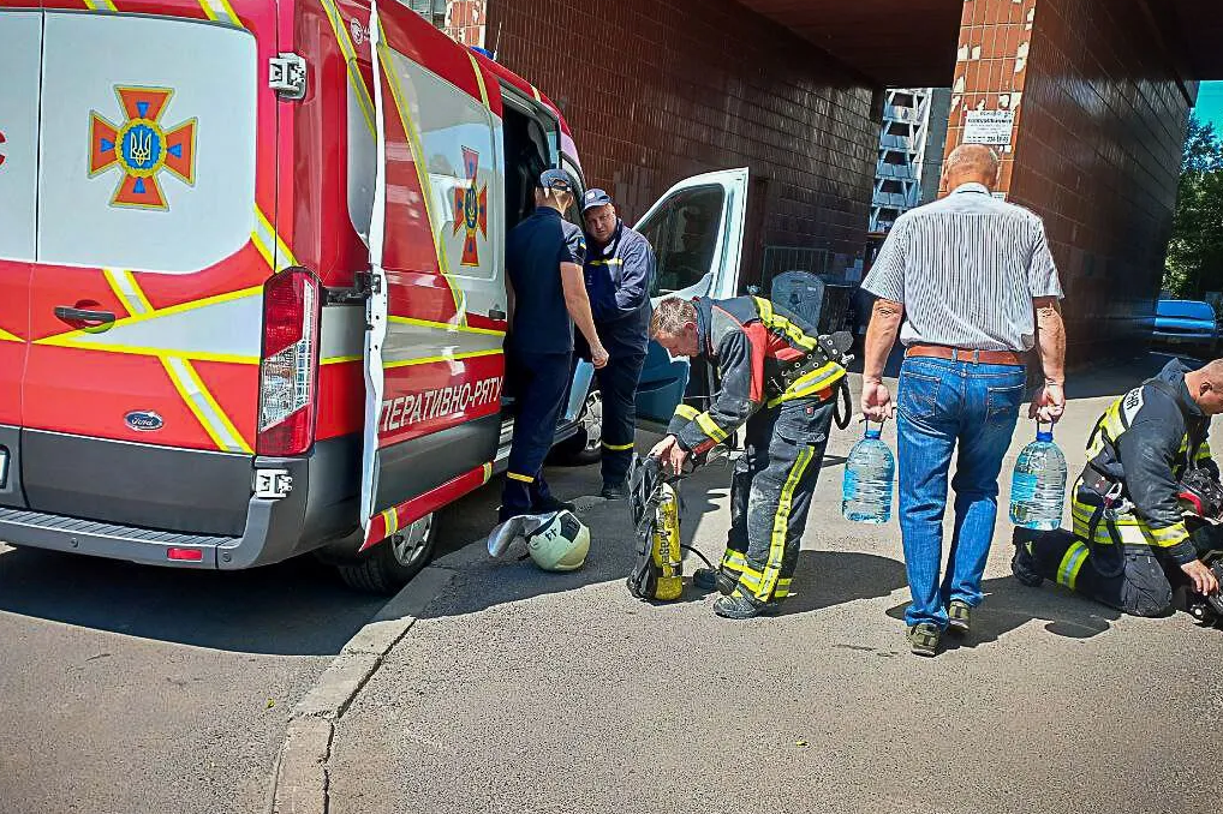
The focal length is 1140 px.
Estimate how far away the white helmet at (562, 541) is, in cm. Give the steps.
Edges: (526, 541), (590, 541)
Actual size ≈ 29.7 cm
Size in the image = 590 - 526 = 64 px
Distance = focal length × actual size / size in the image = 1140 × 29.7 / 64 = 529.0 cm
